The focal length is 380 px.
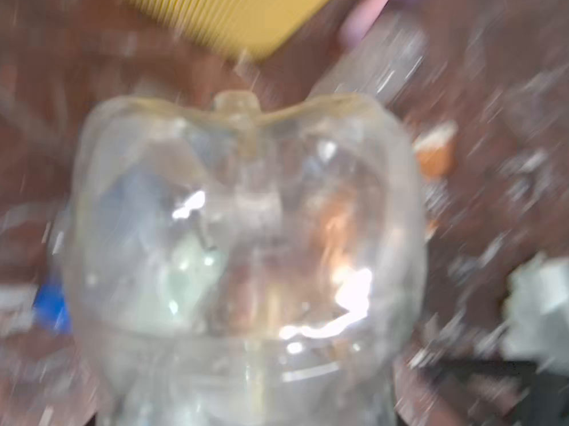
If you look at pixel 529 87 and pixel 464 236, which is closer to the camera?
pixel 464 236

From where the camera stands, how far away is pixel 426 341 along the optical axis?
0.41 metres

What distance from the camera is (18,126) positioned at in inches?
10.13

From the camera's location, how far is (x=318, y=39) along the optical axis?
1.279ft

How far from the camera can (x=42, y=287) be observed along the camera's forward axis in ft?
0.83

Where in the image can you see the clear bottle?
(245, 278)

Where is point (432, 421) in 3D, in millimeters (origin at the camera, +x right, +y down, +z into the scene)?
(144, 193, 404)

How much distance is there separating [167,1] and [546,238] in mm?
512

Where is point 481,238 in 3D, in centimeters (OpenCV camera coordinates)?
(22.1, 2.7, 46.6)

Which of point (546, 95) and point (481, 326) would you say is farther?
point (546, 95)

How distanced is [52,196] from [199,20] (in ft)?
0.60

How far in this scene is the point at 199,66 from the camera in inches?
12.92

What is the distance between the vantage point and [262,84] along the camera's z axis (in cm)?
35.5

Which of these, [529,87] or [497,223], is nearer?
[497,223]

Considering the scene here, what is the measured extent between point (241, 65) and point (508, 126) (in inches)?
14.12

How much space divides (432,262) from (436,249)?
1.6 cm

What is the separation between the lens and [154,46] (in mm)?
311

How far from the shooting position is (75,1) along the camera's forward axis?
0.28 metres
